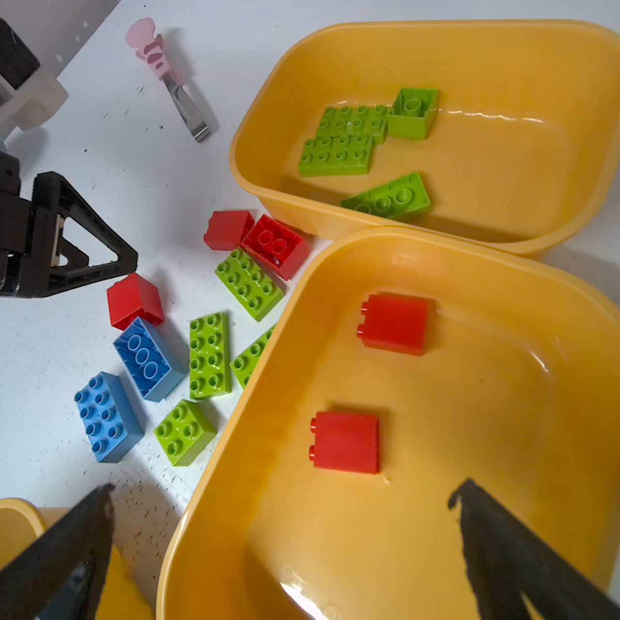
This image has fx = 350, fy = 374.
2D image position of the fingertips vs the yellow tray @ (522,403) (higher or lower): lower
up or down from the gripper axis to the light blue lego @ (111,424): down
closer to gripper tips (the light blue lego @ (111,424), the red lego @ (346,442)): red lego
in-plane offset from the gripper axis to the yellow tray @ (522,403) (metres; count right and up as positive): [0.14, -0.05]
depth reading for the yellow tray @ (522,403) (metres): 0.20
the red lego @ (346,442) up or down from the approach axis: down
